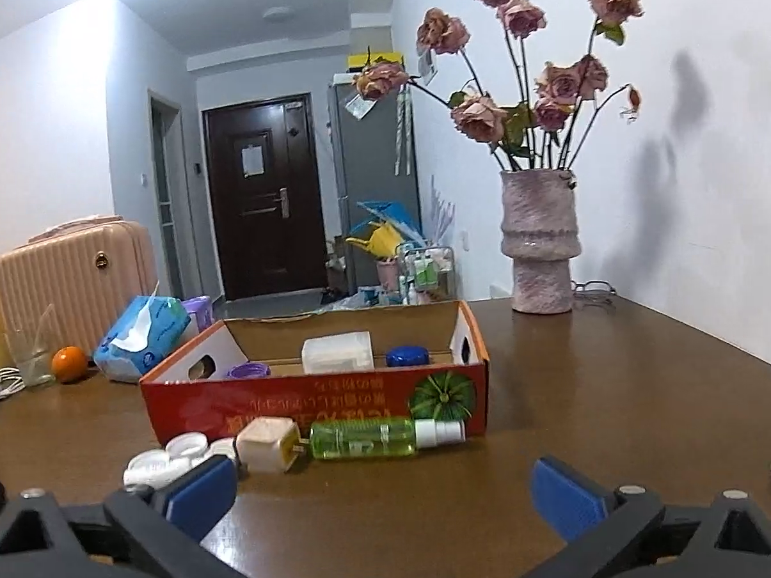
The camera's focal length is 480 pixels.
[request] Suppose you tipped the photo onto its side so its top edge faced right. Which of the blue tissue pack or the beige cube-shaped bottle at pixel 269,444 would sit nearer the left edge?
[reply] the beige cube-shaped bottle
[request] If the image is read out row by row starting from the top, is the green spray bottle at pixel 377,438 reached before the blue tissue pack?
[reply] no
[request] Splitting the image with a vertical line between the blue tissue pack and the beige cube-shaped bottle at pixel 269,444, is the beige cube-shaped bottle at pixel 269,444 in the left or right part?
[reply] right
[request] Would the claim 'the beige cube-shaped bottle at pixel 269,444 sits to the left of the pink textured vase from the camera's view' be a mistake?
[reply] no
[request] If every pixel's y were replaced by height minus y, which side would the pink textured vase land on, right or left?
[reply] right
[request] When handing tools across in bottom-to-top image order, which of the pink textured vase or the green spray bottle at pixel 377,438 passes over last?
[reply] the pink textured vase
